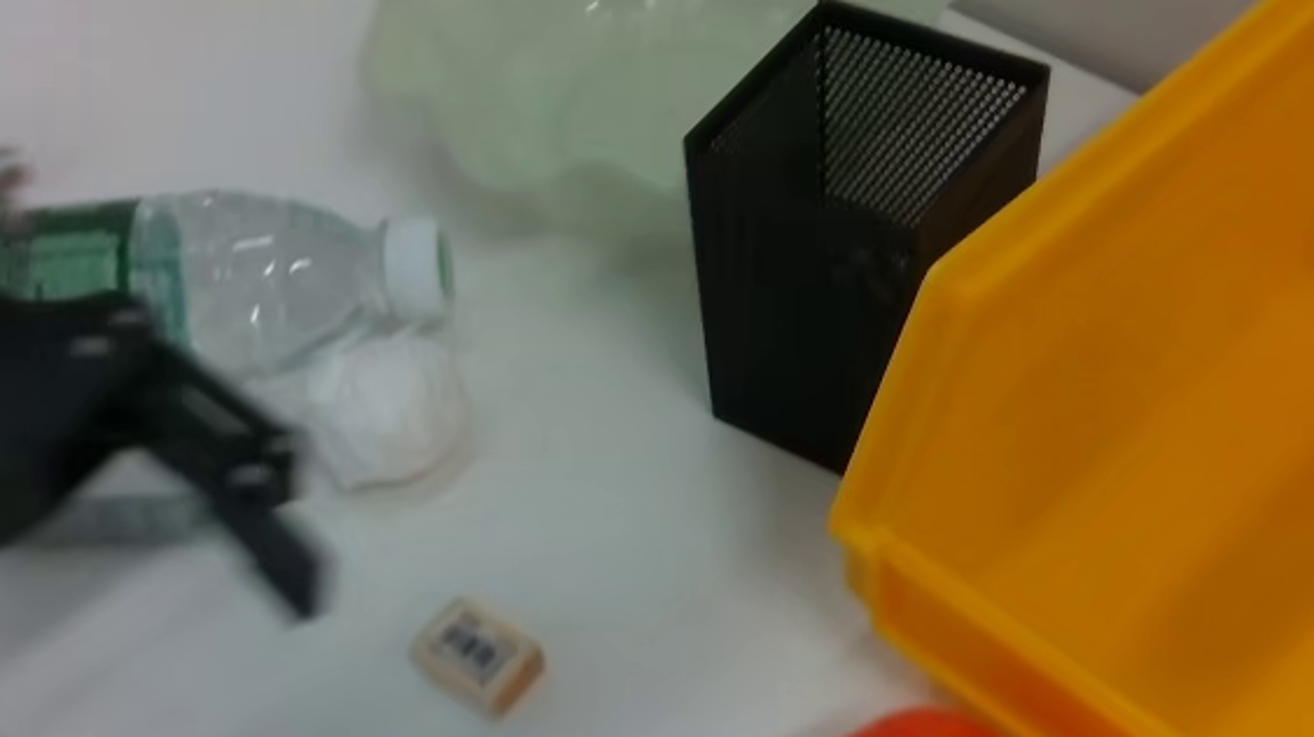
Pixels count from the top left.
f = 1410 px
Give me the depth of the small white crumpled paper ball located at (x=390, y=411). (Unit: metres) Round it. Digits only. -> 0.43
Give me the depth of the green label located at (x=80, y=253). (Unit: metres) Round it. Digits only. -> 0.46
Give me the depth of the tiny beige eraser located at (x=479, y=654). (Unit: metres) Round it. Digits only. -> 0.40
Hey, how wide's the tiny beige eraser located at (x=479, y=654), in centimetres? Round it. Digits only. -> 4
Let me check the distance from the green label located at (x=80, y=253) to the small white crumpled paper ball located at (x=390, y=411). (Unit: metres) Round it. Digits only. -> 0.12
